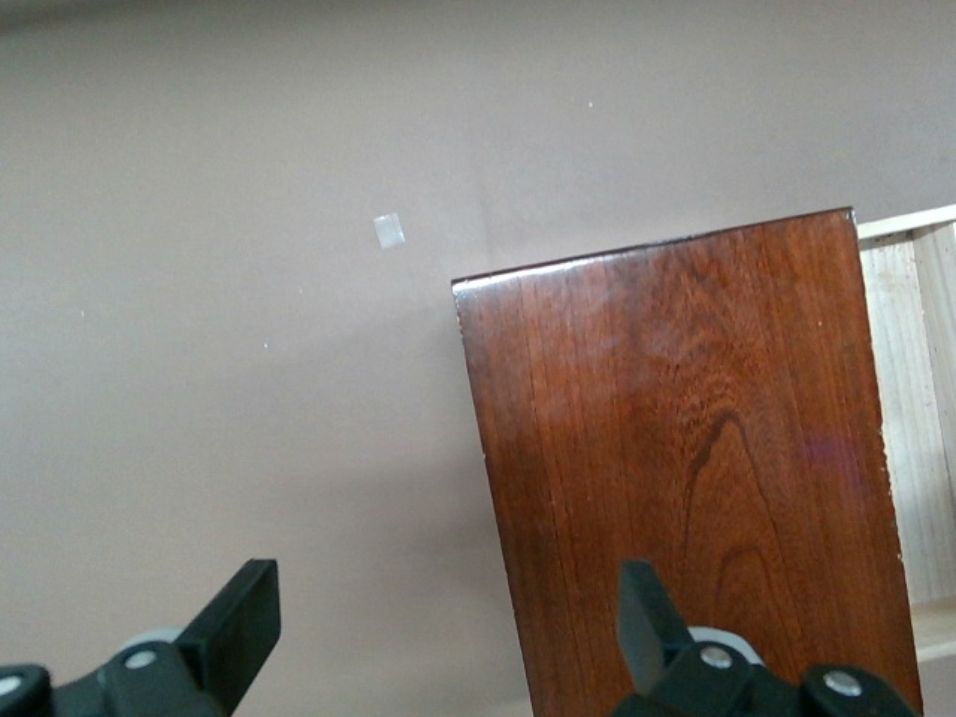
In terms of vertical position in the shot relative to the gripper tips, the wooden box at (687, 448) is further up.
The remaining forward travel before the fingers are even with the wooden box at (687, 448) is 204 millimeters.
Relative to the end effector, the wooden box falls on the right.
